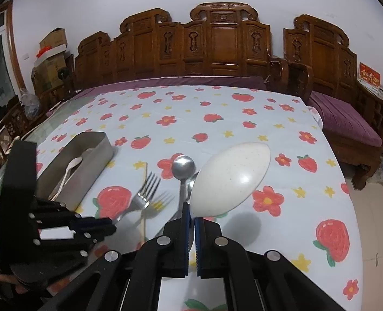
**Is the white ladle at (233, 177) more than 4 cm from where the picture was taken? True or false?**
true

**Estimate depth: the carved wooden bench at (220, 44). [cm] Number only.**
105.9

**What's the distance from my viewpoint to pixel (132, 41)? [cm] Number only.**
121.3

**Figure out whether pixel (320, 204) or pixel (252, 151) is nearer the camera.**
pixel (252, 151)

